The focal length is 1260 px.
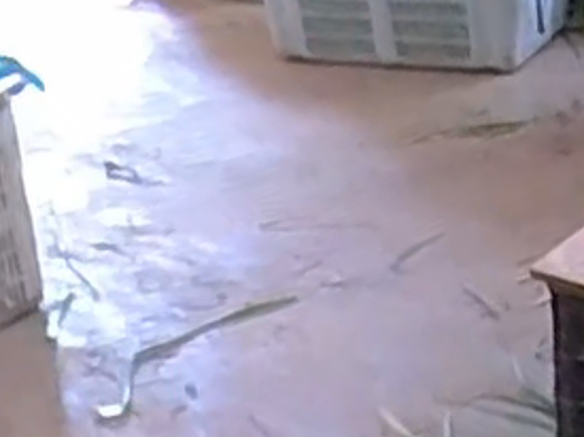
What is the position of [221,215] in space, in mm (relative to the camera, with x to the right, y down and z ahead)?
(-119, -5, 2169)

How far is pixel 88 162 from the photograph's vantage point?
2.508 m

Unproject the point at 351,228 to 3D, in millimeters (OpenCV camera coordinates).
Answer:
(97, 16, 2054)

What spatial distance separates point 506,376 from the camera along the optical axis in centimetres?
157.1

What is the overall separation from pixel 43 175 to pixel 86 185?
0.125 m

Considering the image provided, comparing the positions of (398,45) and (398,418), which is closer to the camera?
(398,418)

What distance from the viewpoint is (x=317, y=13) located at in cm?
279.6

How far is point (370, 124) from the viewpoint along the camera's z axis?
8.075ft

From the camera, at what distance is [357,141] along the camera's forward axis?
7.885 ft

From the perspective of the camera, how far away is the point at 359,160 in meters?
2.315

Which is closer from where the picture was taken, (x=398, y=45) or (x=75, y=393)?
(x=75, y=393)

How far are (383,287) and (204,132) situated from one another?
81.0cm

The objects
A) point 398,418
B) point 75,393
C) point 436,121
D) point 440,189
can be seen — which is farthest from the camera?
point 436,121

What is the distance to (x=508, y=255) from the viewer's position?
186.3 centimetres

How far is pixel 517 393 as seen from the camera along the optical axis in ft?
5.015

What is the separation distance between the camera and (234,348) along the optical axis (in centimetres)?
176.8

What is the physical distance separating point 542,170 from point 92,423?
0.909 meters

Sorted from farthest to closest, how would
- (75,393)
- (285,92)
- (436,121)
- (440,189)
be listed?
(285,92)
(436,121)
(440,189)
(75,393)

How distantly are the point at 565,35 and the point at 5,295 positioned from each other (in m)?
1.454

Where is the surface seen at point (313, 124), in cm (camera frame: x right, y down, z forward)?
(4.3, -18.8, 251.4)

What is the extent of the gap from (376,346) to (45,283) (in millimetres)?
572

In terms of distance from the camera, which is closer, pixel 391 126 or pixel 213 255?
pixel 213 255

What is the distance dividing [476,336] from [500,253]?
227 mm
